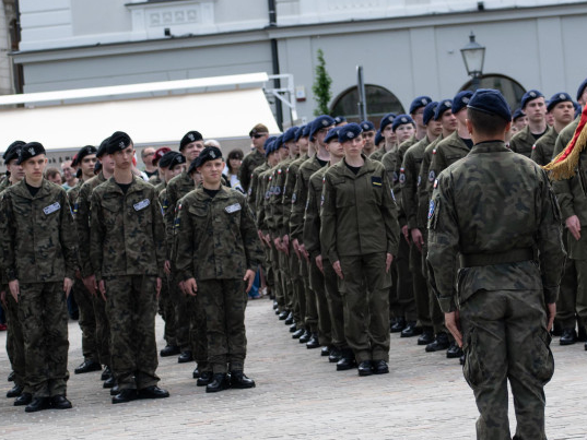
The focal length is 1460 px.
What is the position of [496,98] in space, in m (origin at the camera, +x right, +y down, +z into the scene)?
(1.03, -0.62, 7.35)

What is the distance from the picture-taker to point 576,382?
10.7m

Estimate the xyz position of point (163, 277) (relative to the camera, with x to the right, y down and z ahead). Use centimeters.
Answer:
(-127, 57, 1431)

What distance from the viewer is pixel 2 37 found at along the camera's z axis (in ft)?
197

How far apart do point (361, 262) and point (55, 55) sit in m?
22.6

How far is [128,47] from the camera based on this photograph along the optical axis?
3430cm

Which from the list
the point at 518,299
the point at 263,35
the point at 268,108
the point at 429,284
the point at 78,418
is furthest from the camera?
the point at 263,35

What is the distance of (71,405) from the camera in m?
12.7

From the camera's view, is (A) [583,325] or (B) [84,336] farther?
(B) [84,336]

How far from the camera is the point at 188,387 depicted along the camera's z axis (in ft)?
43.8

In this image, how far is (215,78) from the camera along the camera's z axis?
30.8 meters

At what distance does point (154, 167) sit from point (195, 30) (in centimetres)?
1437

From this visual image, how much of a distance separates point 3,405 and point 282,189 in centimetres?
461

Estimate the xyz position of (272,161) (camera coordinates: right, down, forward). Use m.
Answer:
(-0.27, -0.76, 18.89)

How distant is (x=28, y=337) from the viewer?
12543 millimetres

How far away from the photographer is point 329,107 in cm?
3352

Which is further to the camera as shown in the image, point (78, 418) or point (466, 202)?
point (78, 418)

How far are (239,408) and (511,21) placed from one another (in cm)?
2333

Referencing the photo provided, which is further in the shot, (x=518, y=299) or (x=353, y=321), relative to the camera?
(x=353, y=321)

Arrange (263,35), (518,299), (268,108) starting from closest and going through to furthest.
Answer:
1. (518,299)
2. (268,108)
3. (263,35)

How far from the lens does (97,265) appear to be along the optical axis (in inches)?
507

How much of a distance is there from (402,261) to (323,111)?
57.1 feet

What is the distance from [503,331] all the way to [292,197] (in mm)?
8398
